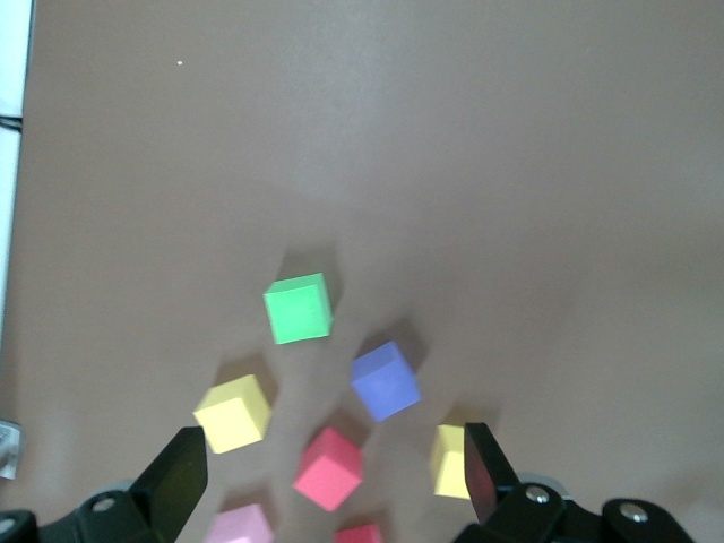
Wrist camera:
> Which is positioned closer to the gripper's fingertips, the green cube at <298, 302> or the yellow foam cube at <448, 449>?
the green cube
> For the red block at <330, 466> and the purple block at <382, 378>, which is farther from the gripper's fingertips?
the red block
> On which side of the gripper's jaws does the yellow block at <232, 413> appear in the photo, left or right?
left
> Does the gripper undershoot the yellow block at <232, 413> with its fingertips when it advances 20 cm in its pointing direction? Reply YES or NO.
YES
